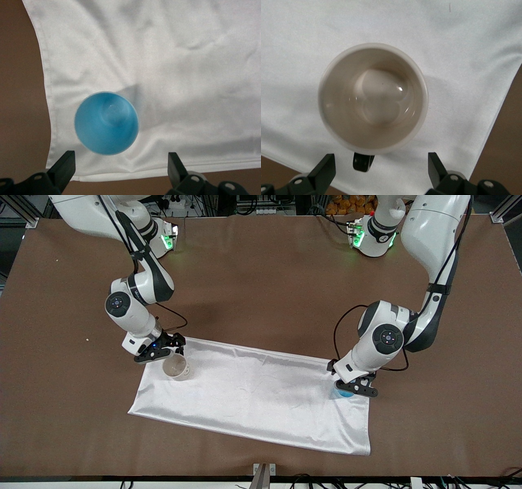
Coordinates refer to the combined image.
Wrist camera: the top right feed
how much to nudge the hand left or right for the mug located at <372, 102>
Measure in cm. left 1.5 cm
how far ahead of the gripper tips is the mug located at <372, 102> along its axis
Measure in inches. 2.3 in
